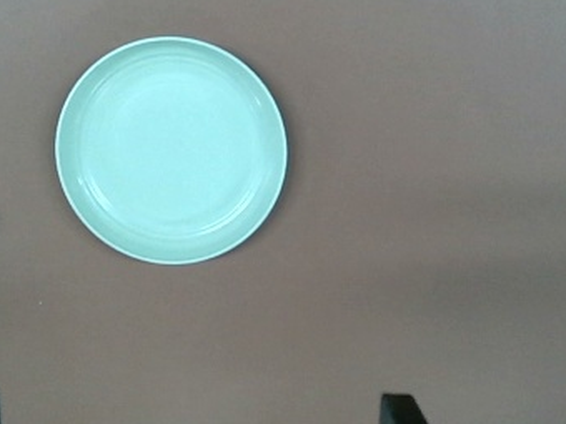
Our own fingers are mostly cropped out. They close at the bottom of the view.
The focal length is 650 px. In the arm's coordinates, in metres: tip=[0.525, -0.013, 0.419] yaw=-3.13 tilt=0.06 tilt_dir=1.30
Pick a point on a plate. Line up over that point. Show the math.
Plate: at (170, 147)
Where the gripper would land: (230, 159)
Offset right in the picture ≈ -0.052 m
Offset up in the picture ≈ 0.013 m
Picture right, in the arm's axes = (cos(yaw), sin(yaw)) = (cos(-3.13), sin(-3.13)) = (-1.000, -0.012)
Picture up, in the arm's axes = (-sin(yaw), cos(yaw)) = (0.012, -1.000)
Move = offset right × picture right + offset up × picture up = -0.052 × (-1.000, -0.012) + 0.013 × (0.012, -1.000) = (0.052, -0.012) m
Target = tip + move = (0.525, -0.013) + (0.052, -0.012) = (0.577, -0.025) m
Length of the move = √(0.052² + (-0.012)²) = 0.053 m
Lined up already (within 0.02 m)? 0.053 ≥ 0.02, so no
